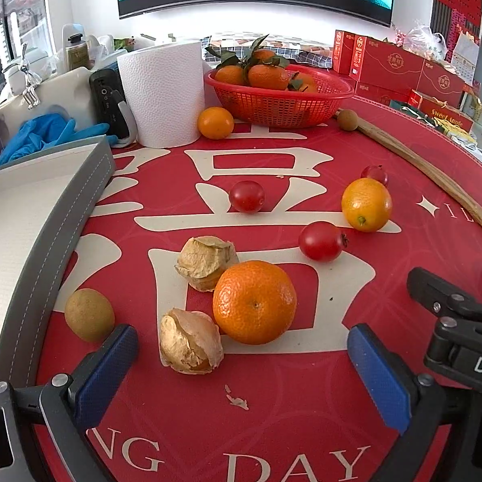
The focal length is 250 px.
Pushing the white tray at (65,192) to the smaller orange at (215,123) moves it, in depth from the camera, farther
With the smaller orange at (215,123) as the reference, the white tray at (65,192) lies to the left in the picture.
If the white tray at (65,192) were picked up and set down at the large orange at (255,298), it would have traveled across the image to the right.
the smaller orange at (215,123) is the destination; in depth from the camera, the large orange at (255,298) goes farther
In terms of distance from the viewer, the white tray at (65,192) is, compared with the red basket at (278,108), closer.
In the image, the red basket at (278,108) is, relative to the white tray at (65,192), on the right.
